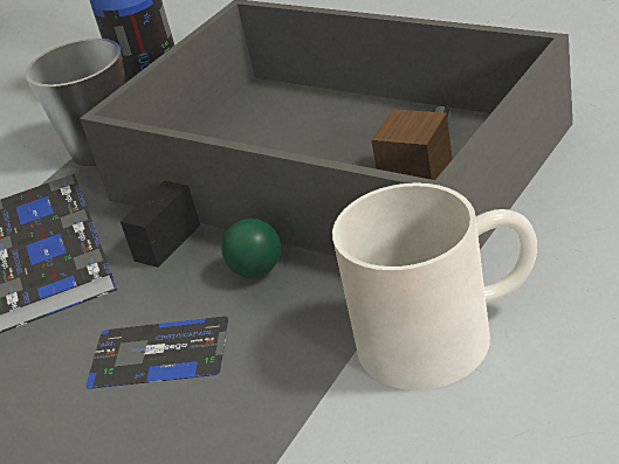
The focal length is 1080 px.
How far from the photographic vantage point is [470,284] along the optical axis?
59.3 cm

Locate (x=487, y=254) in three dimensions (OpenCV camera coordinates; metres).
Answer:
(0.116, 0.015, 0.708)

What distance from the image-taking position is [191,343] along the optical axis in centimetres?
68.9

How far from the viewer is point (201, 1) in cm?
112.6

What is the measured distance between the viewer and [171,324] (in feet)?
2.323

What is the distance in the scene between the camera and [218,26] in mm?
903

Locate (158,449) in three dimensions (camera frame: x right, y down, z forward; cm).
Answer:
(-8.6, 12.5, 62.1)

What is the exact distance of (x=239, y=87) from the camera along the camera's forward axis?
37.14 inches

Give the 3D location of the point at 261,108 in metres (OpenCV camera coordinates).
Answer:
(-0.040, -0.105, 0.914)

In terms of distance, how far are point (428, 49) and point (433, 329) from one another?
312mm

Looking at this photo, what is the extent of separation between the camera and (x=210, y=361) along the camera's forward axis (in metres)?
0.672

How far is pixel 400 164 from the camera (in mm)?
763

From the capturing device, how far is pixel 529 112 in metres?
0.736

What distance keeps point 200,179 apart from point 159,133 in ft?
0.141
